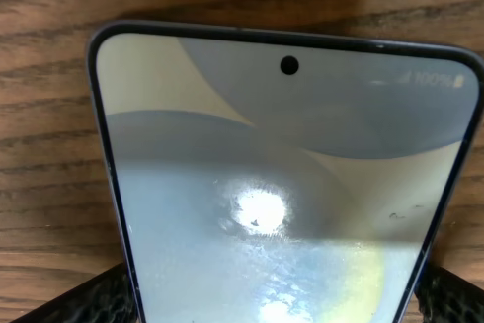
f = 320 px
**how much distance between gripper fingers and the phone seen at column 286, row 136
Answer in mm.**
47 millimetres

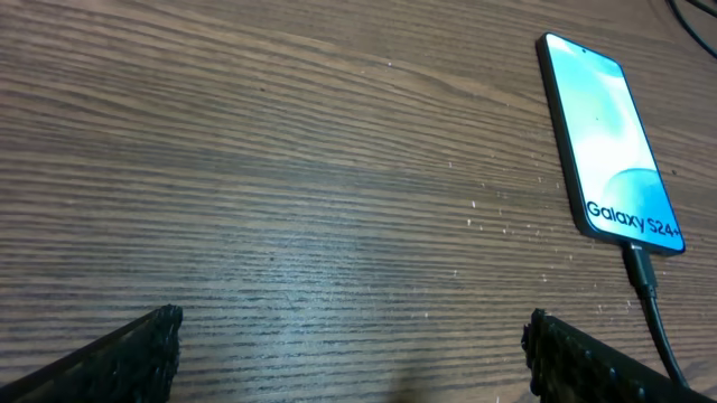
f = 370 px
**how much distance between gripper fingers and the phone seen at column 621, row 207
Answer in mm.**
187 millimetres

